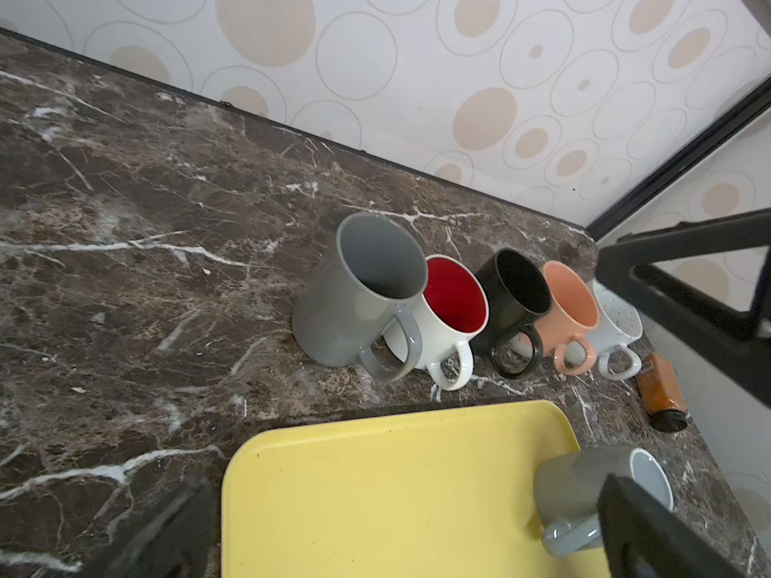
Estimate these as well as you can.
the mug at <388, 257> longest dimension ... 12.6 cm
the mug at <388, 257> width, estimated ... 8.9 cm
lens-to-yellow tray distance ... 30.5 cm
